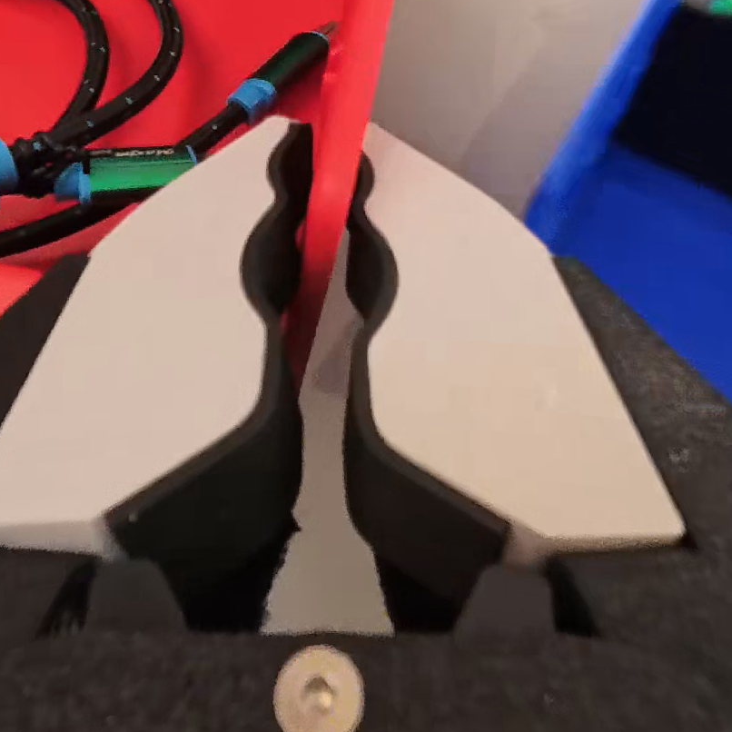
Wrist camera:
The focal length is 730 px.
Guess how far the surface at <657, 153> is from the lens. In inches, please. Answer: Looks like 12.2in.
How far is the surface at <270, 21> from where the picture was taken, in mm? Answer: Depth: 215mm.
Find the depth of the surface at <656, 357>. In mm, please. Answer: About 84mm from the camera.
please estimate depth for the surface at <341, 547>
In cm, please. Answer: The depth is 23.9cm.
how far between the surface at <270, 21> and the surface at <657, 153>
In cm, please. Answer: I get 18.5cm.
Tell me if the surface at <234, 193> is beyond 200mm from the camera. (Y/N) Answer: N
